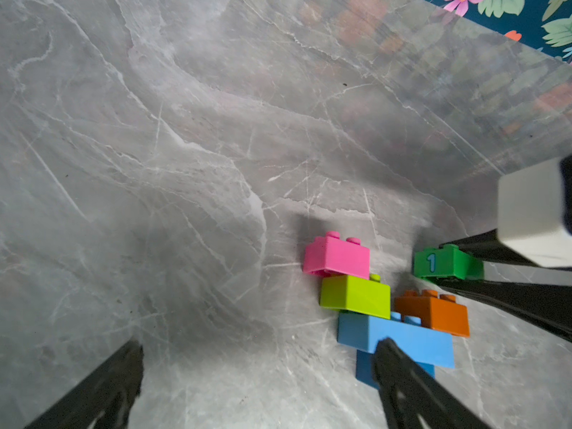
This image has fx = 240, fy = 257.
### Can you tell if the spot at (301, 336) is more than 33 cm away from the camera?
No

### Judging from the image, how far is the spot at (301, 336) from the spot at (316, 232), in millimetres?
70 mm

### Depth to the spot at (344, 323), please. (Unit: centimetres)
About 16.7 cm from the camera.

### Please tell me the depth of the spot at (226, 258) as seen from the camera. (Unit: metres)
That's 0.158 m.

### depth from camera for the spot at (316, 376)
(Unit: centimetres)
15.7 cm, roughly.

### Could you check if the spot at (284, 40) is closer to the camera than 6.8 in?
No

